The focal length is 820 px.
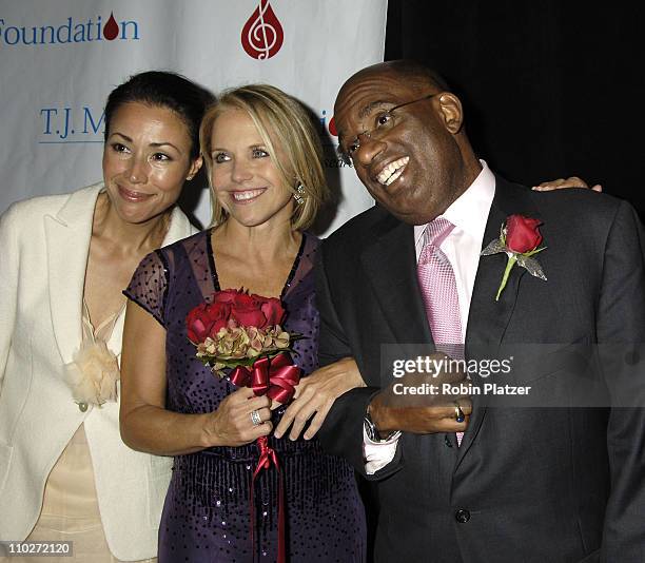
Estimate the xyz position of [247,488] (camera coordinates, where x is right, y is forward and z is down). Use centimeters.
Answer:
(-23, 253, 64)

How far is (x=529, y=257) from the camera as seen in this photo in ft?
6.46

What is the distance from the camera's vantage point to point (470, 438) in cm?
196

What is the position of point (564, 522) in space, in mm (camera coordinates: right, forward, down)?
(578, 1956, 576)

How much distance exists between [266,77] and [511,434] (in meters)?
2.17

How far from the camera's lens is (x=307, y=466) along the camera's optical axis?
257 centimetres

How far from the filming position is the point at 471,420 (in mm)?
1970

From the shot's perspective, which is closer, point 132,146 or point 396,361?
point 396,361

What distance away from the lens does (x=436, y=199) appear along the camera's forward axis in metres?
2.16

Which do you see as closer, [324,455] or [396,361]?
[396,361]

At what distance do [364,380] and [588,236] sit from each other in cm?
72

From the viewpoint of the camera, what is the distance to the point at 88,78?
385 cm

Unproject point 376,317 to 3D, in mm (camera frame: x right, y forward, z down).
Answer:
(145, 2189, 97)

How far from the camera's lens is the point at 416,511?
6.77 feet

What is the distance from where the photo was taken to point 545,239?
2.03m

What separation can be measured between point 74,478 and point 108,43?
2053 mm

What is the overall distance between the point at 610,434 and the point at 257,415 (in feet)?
3.02

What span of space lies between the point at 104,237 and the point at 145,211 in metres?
0.24

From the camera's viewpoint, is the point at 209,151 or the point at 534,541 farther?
the point at 209,151

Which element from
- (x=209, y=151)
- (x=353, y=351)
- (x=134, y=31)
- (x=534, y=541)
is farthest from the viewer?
(x=134, y=31)

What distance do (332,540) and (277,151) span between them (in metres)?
1.23

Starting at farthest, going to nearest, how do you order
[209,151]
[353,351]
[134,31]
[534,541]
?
[134,31] → [209,151] → [353,351] → [534,541]

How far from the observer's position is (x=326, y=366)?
96.1 inches
